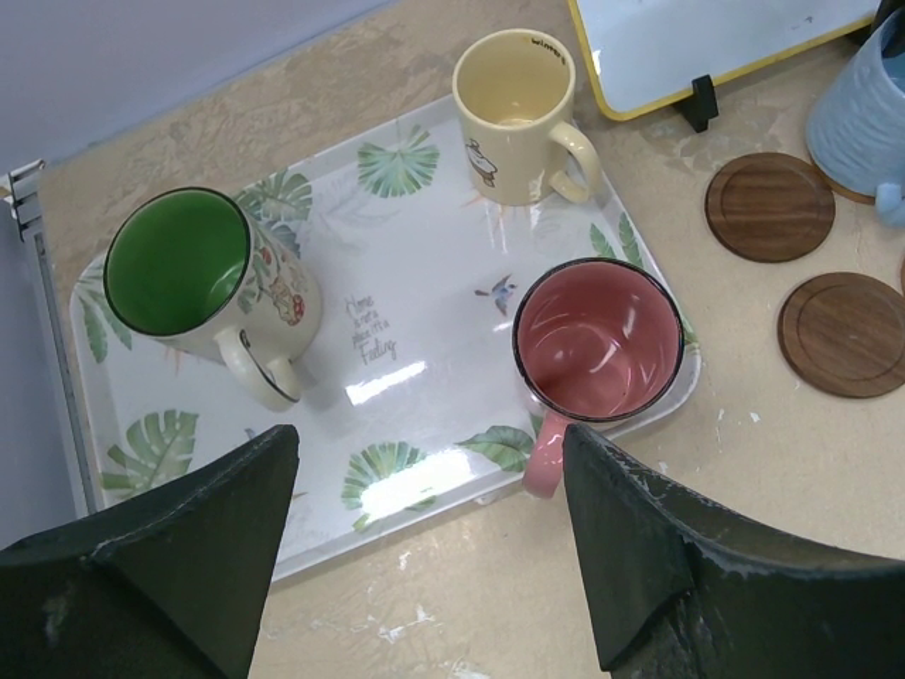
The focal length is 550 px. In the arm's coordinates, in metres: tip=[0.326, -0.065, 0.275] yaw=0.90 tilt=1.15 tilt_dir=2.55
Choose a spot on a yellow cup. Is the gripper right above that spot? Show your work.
Yellow cup: pixel (514, 78)
Spot straight below the gripper: (504, 486)
Gap right in the image ≈ 0.020 m
Gap up in the image ≈ 0.282 m
Image right, in the arm's axes = (cos(yaw), sin(yaw)) = (cos(0.90), sin(0.90)) = (0.622, 0.783)
Image up, in the arm's axes = (-sin(yaw), cos(yaw)) = (-0.783, 0.622)
Move = gap right × image right + gap up × image up = 0.020 × (0.622, 0.783) + 0.282 × (-0.783, 0.622) = (-0.208, 0.191) m
Goal = tip + move = (0.326, -0.065) + (-0.208, 0.191) = (0.118, 0.126) m
Length of the move = √((-0.208)² + 0.191²) = 0.282 m
Lined up (within 0.02 m)? 0.282 ≥ 0.02, so no
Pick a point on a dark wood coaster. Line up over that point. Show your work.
Dark wood coaster: pixel (768, 205)
Spot straight below the gripper: (504, 486)
Gap right in the image ≈ 0.202 m
Gap up in the image ≈ 0.201 m
Image right, in the arm's axes = (cos(yaw), sin(yaw)) = (cos(0.90), sin(0.90)) = (0.622, 0.783)
Image up, in the arm's axes = (-sin(yaw), cos(yaw)) = (-0.783, 0.622)
Move = gap right × image right + gap up × image up = 0.202 × (0.622, 0.783) + 0.201 × (-0.783, 0.622) = (-0.032, 0.283) m
Goal = tip + move = (0.326, -0.065) + (-0.032, 0.283) = (0.294, 0.218) m
Length of the move = √((-0.032)² + 0.283²) = 0.285 m
Lined up to begin with (within 0.02 m)? 0.285 ≥ 0.02, so no
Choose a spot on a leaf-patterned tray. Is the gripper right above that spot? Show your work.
Leaf-patterned tray: pixel (416, 420)
Spot straight below the gripper: (504, 486)
Gap right in the image ≈ -0.064 m
Gap up in the image ≈ 0.049 m
Image right, in the arm's axes = (cos(yaw), sin(yaw)) = (cos(0.90), sin(0.90)) = (0.622, 0.783)
Image up, in the arm's axes = (-sin(yaw), cos(yaw)) = (-0.783, 0.622)
Move = gap right × image right + gap up × image up = -0.064 × (0.622, 0.783) + 0.049 × (-0.783, 0.622) = (-0.078, -0.020) m
Goal = tip + move = (0.326, -0.065) + (-0.078, -0.020) = (0.248, -0.085) m
Length of the move = √((-0.078)² + (-0.020)²) = 0.081 m
Lined up (within 0.02 m)? 0.081 ≥ 0.02, so no
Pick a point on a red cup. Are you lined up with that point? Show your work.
Red cup: pixel (598, 345)
Spot straight below the gripper: (504, 486)
Gap right in the image ≈ 0.069 m
Gap up in the image ≈ 0.096 m
Image right, in the arm's axes = (cos(yaw), sin(yaw)) = (cos(0.90), sin(0.90)) = (0.622, 0.783)
Image up, in the arm's axes = (-sin(yaw), cos(yaw)) = (-0.783, 0.622)
Move = gap right × image right + gap up × image up = 0.069 × (0.622, 0.783) + 0.096 × (-0.783, 0.622) = (-0.032, 0.114) m
Goal = tip + move = (0.326, -0.065) + (-0.032, 0.114) = (0.294, 0.049) m
Length of the move = √((-0.032)² + 0.114²) = 0.118 m
Lined up (within 0.02 m)? 0.118 ≥ 0.02, so no
